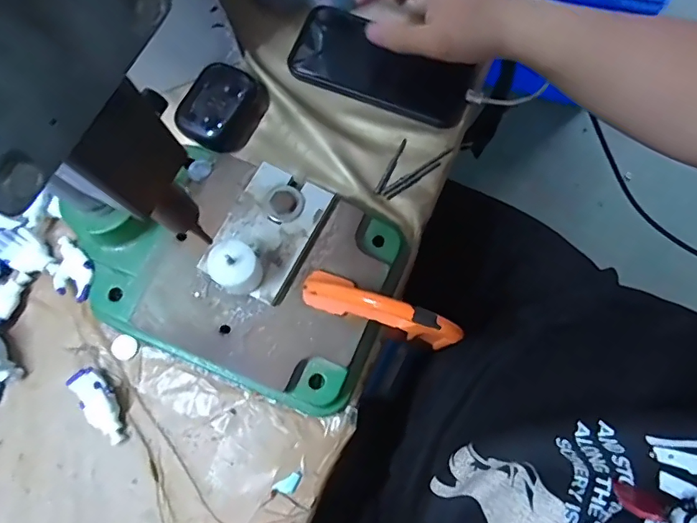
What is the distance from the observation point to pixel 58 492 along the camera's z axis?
1.218 ft

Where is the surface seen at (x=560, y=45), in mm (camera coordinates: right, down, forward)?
(157, -160, 347)

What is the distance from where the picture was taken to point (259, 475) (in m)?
0.364

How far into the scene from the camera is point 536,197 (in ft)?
3.956

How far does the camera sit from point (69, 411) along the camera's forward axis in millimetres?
380

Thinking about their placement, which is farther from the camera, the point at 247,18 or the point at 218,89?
the point at 247,18

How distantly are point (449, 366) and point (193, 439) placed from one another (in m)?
0.237

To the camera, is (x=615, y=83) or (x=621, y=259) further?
(x=621, y=259)

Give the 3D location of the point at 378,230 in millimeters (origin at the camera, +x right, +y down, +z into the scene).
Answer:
(24, -25, 383)

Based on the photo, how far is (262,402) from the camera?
1.237ft

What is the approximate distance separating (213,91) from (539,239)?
40.1 centimetres

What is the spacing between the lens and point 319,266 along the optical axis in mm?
365

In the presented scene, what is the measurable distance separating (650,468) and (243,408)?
0.273 metres

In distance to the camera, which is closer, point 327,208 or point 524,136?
point 327,208

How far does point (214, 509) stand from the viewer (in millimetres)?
359

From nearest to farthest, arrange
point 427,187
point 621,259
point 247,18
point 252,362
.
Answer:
point 252,362 → point 427,187 → point 247,18 → point 621,259

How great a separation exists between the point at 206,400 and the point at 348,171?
0.715 feet

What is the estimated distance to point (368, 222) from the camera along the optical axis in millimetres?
382

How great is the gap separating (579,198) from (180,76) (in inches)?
40.69

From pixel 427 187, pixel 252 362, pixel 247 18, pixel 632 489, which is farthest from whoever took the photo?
pixel 247 18

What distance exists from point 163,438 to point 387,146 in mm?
300

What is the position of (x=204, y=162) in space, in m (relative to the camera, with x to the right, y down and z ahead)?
(-0.116, -0.081, 0.401)

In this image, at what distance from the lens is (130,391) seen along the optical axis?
38.5cm
